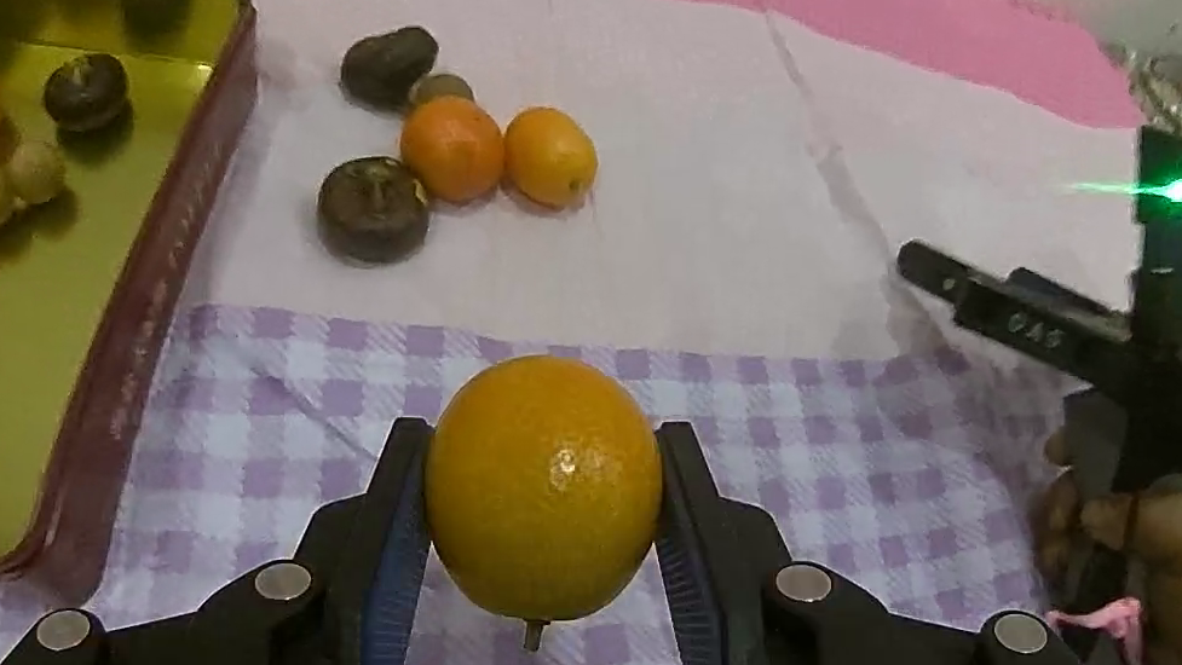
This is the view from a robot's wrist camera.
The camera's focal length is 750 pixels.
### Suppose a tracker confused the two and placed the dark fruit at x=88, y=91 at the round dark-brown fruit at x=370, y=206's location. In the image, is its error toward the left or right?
right

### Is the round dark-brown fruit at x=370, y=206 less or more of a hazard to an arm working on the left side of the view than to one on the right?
more

